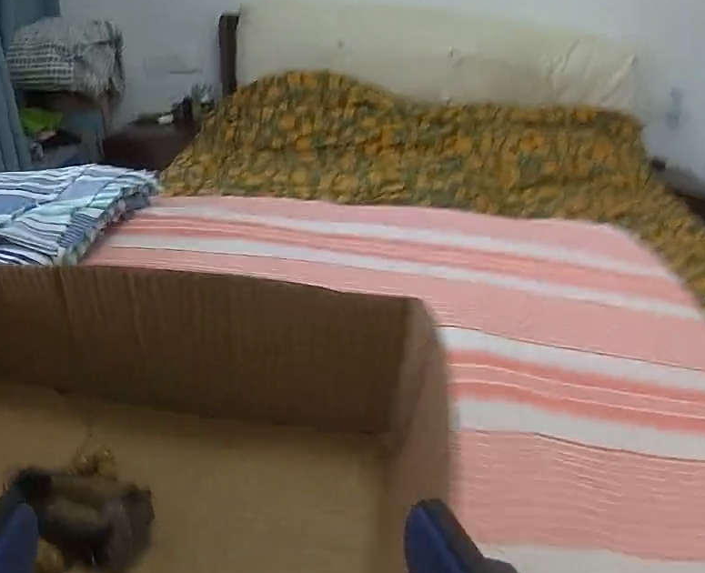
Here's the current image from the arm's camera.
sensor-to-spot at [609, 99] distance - 6.8 feet
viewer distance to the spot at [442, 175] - 5.7 feet
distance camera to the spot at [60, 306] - 0.9 feet
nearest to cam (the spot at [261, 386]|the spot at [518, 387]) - the spot at [261, 386]
